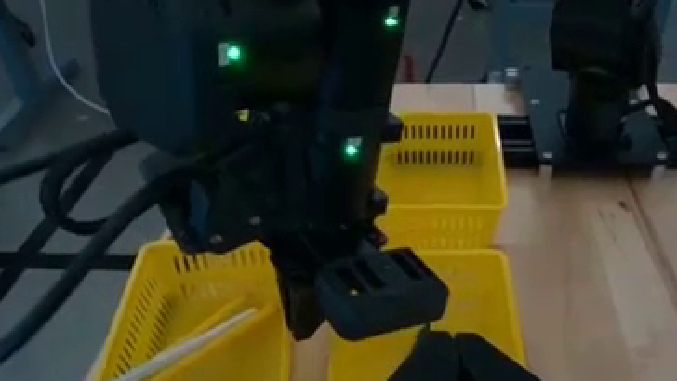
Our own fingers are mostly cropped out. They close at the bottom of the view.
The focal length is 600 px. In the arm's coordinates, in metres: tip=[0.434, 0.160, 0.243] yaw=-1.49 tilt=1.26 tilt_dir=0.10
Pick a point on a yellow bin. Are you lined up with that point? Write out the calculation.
Yellow bin: at (471, 268)
Going straight down, the gripper lands: below the picture
Gap right in the picture: about 0.021 m
Gap up in the picture: about 0.255 m
Picture right, in the arm's axes = (cos(yaw), sin(yaw)) = (cos(-1.49), sin(-1.49)) = (0.081, -0.997)
Picture up, in the arm's axes = (-sin(yaw), cos(yaw)) = (0.997, 0.081)
Move = gap right * picture right + gap up * picture up = 0.021 * (0.081, -0.997) + 0.255 * (0.997, 0.081) = (0.256, 0.000) m
Goal = tip + move = (0.434, 0.160) + (0.256, 0.000) = (0.690, 0.160) m
Distance to move = sqrt(0.256^2 + 0.000^2) = 0.256 m
Lined up (within 0.02 m)? 0.256 >= 0.02, so no
